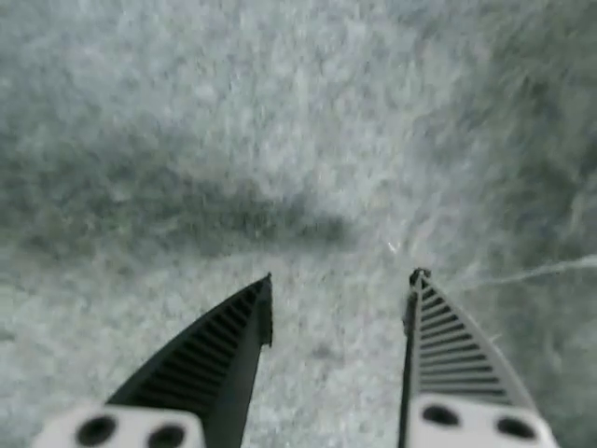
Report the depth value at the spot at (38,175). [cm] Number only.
14.4
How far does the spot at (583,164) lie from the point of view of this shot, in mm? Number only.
149
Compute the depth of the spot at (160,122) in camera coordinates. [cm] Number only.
14.3
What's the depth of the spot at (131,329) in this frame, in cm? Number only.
15.4
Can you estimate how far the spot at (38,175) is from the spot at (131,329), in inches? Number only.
2.5
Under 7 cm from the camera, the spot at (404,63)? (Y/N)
N
